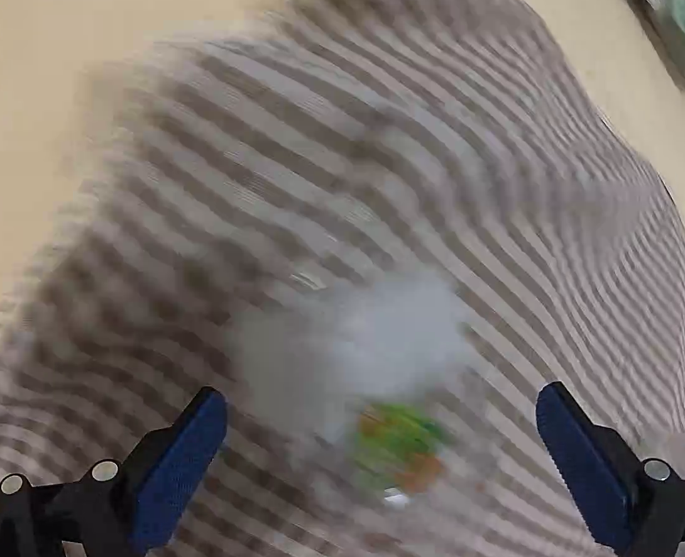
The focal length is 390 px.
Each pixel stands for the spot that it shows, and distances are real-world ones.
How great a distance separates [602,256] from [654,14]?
16.80 inches

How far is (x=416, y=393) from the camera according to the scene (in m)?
0.158

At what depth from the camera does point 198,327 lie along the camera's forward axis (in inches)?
5.17

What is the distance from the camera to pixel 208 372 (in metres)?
0.130

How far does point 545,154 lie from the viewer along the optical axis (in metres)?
0.201

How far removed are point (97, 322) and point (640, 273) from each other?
1.167 ft

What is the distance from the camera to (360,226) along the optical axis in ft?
0.493

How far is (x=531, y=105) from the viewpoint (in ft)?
0.695

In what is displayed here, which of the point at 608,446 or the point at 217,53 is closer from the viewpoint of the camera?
the point at 608,446

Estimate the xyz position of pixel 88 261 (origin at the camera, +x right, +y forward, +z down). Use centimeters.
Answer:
(-8.5, 11.0, -0.6)

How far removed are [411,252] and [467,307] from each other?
3.8 cm

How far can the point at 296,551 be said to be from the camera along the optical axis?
133 mm

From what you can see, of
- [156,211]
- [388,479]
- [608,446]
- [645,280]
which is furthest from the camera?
[645,280]

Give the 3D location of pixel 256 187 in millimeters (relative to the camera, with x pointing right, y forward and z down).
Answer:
(-30, 128, -31)

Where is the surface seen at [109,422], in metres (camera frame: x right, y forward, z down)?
(-0.086, 0.116, 0.051)

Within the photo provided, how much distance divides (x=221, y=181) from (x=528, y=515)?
223 millimetres

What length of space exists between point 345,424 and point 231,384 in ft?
0.155

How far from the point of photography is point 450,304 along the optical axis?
0.167 meters

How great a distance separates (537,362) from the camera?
18.3cm

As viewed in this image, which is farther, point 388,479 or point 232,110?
point 388,479

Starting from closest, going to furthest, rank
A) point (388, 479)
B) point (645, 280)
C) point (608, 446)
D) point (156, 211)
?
1. point (608, 446)
2. point (156, 211)
3. point (388, 479)
4. point (645, 280)

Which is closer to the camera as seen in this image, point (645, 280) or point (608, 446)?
point (608, 446)

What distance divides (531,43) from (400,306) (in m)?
0.240
